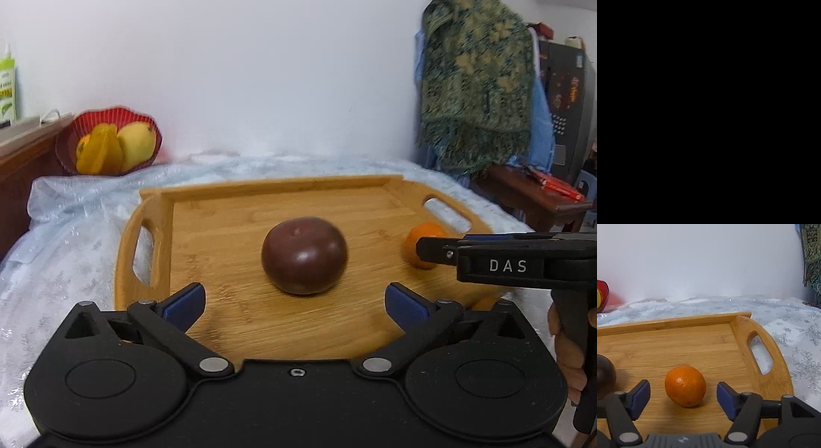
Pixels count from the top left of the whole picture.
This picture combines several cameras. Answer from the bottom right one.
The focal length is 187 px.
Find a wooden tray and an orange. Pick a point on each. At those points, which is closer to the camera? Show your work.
Wooden tray: pixel (759, 327), depth ≈ 25.0 cm
Orange: pixel (685, 386), depth ≈ 16.1 cm
Compare the depths: 16.1 < 25.0
Closer to the camera: orange
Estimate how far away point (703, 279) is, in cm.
63.7
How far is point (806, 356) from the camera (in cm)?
24.0
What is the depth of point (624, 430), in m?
0.062
